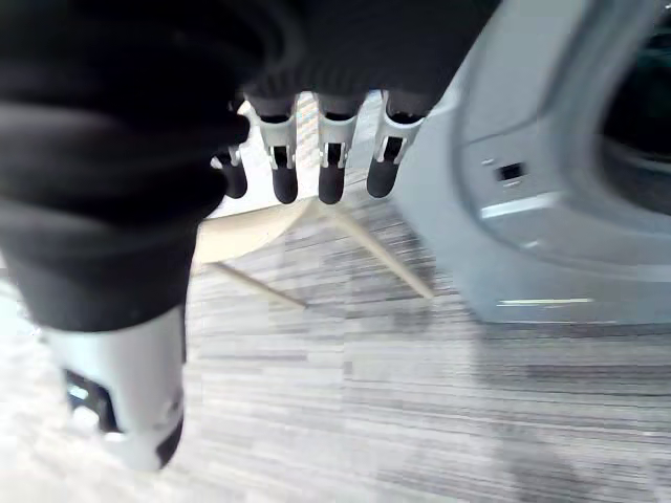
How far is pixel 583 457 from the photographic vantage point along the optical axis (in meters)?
0.486

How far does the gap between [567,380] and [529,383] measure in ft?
0.172

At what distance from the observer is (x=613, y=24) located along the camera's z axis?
0.512 feet

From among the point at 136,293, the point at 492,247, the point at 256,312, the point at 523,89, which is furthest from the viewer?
the point at 256,312

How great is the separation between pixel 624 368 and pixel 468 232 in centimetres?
39.1

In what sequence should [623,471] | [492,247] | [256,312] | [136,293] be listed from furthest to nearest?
[256,312] > [623,471] > [492,247] > [136,293]

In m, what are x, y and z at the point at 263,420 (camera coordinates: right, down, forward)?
(-0.159, 0.372, 0.812)

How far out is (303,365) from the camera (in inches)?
31.29

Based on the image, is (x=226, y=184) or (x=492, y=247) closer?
(x=226, y=184)

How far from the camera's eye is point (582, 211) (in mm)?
267

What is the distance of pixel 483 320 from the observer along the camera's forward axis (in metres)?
0.602

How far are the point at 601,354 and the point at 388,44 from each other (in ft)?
2.052

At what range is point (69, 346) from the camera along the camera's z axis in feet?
0.199

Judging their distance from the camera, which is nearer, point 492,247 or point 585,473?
point 492,247

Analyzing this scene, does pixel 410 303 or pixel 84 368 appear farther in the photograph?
pixel 410 303

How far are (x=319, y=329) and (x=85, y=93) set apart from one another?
30.52 inches

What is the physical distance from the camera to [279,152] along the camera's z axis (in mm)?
147

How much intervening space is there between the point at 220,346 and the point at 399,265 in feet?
2.084

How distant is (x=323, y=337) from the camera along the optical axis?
78.4 cm

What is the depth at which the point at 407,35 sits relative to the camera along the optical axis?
0.208ft

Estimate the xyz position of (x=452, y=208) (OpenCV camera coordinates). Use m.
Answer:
(0.110, -0.055, 0.292)

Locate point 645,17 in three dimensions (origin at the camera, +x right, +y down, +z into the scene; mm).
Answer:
(148, -119, 149)

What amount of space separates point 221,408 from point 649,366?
35.46 inches
